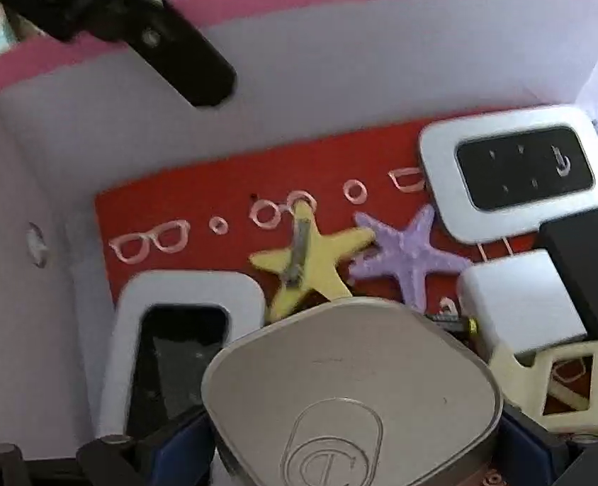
Compared to the silver squarish compact case @ (x=352, y=407), how much farther from the lens is point (x=27, y=276), in metres? Leave out the unit.
Answer: 0.051
Check which of point (x=286, y=395) and the yellow starfish @ (x=309, y=258) is farther from the camera.
Answer: yellow starfish @ (x=309, y=258)
From where this photo was taken, how far away is point (x=509, y=430), in metres? Leave out the unit.
Answer: 0.104
